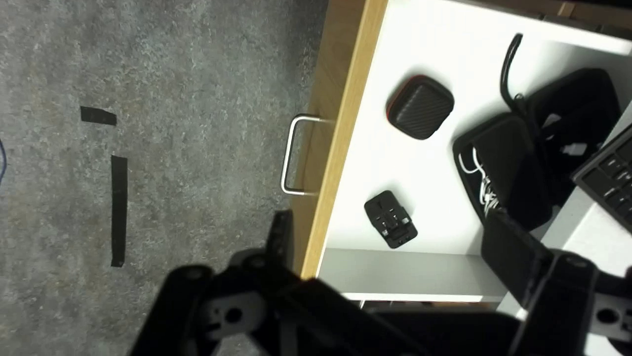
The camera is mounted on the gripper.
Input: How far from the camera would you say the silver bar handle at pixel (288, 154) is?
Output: 43.6 cm.
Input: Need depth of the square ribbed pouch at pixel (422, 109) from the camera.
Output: 44.5 cm.
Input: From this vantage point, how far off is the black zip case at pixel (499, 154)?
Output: 48.5 cm.
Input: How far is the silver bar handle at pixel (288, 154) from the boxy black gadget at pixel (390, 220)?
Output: 18.5 cm.
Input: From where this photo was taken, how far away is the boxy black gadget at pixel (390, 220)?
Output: 51.9 cm.
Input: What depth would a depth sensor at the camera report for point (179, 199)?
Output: 132.6 cm.
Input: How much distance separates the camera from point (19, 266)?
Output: 136.9 cm.
